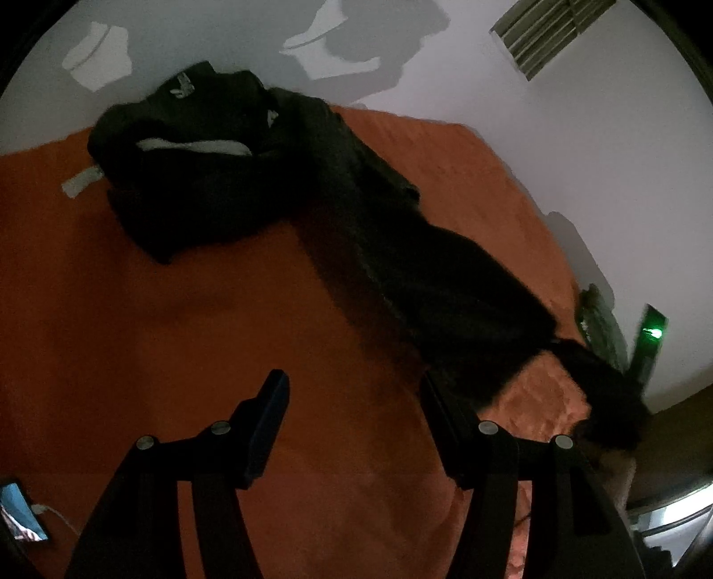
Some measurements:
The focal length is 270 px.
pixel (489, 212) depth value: 70 cm
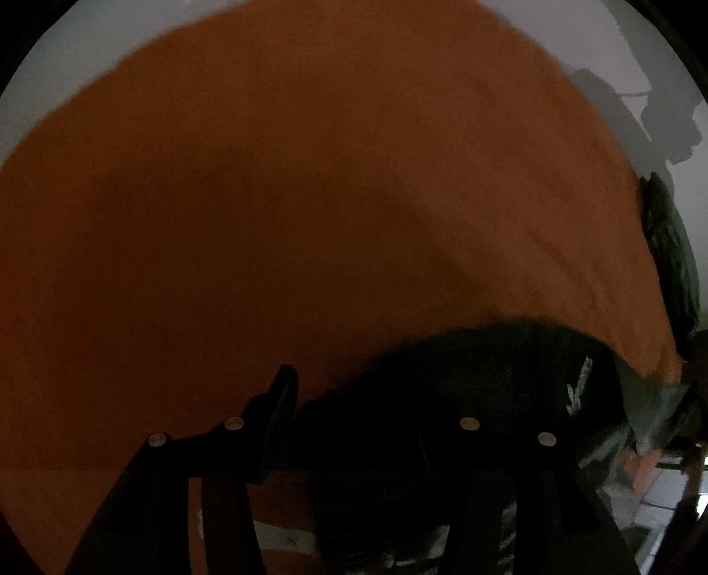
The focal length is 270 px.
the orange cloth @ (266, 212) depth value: 16 cm
